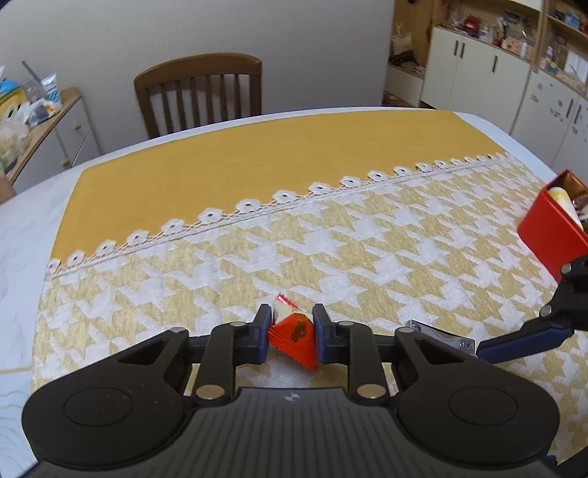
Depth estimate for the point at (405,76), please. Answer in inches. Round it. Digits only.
86
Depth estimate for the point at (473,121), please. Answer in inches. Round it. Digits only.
17
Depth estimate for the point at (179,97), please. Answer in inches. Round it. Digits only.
31
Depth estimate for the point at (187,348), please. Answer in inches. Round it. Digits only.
3
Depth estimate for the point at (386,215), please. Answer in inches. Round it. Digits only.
9
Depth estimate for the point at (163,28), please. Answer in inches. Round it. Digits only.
24
